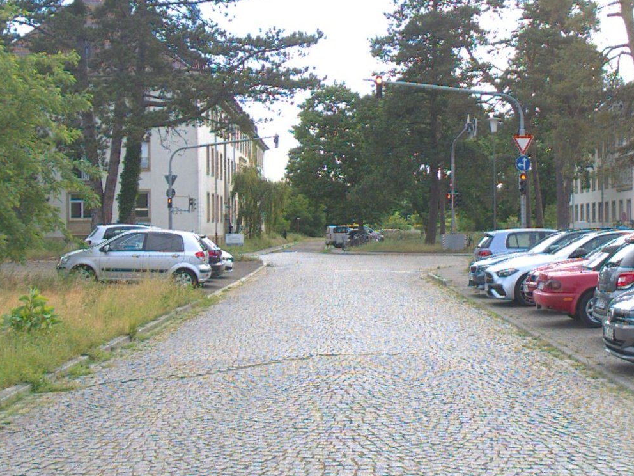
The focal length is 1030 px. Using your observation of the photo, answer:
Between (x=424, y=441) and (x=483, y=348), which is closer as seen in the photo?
(x=424, y=441)

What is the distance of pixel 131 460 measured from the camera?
23.5 ft

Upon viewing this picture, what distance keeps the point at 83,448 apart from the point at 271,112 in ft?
126

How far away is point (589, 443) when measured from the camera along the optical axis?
7481 mm

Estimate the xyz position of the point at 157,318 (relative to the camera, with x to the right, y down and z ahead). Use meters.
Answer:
(-2.79, 1.35, 18.22)

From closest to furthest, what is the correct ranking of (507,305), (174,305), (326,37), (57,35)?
(174,305) → (507,305) → (57,35) → (326,37)

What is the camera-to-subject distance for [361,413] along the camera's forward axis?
8620 mm

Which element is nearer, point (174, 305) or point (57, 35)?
point (174, 305)

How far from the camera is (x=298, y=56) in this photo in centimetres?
4820

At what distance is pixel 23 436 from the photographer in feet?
27.3

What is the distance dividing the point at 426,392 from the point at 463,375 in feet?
4.42

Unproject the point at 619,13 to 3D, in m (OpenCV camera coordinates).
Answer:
(12.22, -8.65, 41.18)

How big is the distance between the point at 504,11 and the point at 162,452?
60.8 metres

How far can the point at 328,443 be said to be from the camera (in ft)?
24.3

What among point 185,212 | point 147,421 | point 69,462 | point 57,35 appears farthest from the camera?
point 185,212

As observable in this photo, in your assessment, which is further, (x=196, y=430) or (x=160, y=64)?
(x=160, y=64)

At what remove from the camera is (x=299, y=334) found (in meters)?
15.1

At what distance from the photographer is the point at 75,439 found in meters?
7.98

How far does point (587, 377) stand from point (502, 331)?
481cm

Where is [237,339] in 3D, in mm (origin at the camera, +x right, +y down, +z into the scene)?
(-1142, 1384, 14914)

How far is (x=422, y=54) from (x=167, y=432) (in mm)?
60087

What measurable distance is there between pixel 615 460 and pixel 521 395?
111 inches

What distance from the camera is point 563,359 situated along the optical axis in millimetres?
12635
